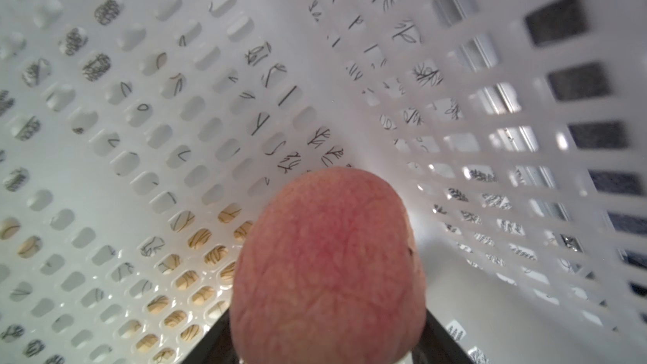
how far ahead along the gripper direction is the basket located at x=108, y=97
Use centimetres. ~3.3 centimetres
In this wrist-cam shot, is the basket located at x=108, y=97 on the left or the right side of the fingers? Left
